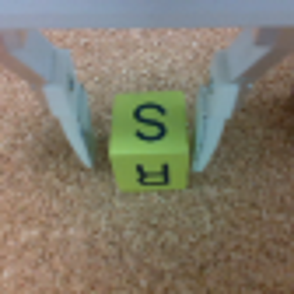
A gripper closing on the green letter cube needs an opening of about 3cm.
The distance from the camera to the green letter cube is 15cm.
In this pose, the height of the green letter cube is 3cm.
